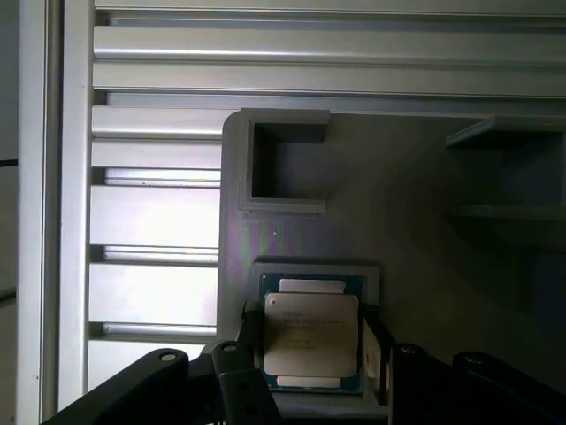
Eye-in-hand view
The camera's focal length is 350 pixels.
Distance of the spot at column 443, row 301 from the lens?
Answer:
That's 168 mm.
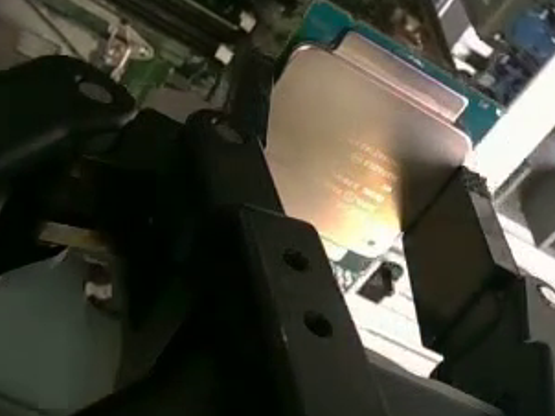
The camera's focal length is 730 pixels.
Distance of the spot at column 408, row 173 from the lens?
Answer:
That's 147 mm.
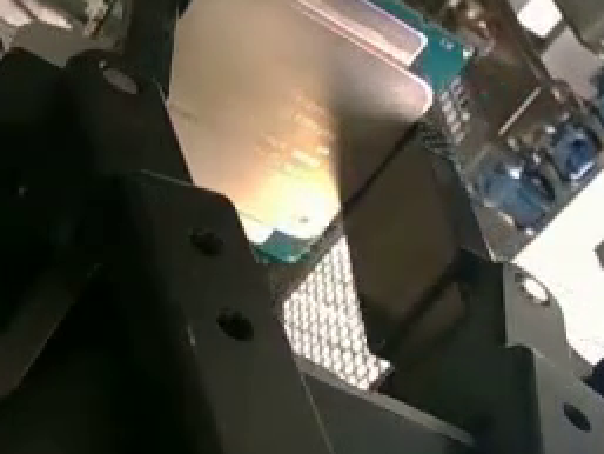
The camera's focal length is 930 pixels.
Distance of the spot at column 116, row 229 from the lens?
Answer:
That's 88 mm.
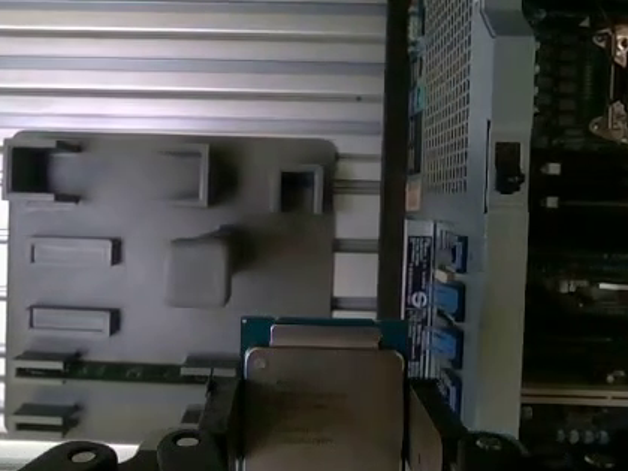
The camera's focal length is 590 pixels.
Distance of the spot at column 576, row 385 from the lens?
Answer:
That's 382 mm.
